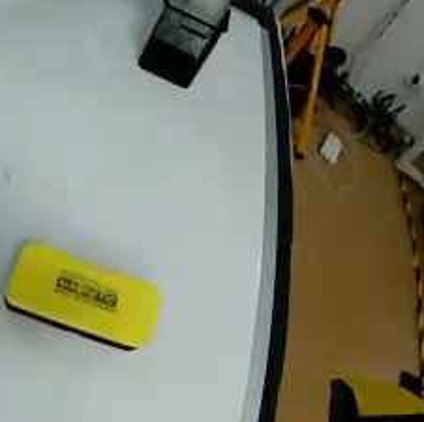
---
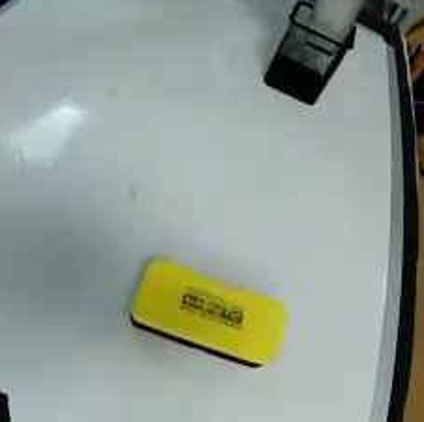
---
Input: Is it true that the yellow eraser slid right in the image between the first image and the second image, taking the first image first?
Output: yes
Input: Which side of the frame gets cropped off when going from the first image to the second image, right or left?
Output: right
